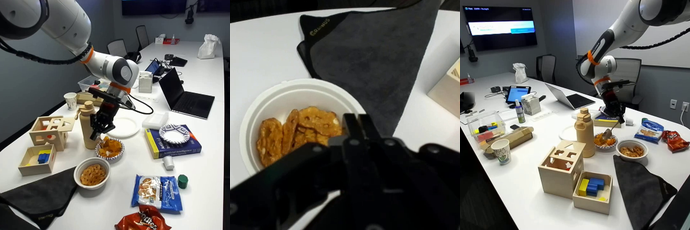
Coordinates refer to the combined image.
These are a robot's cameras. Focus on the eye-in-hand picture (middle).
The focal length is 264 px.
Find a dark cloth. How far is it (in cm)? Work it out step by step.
Pixel: (369, 49)
Edge pixels: (300, 24), (419, 67)
Span in pixels = sqrt((419 - 300)**2 + (67 - 24)**2) = 127 px
Real span ~ 20.9 cm
Distance = focal length * real span / span in pixels = 264 * 20.9 / 127 = 43.4 cm
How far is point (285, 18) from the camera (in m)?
0.471
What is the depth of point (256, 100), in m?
0.321
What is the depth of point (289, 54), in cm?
43.3
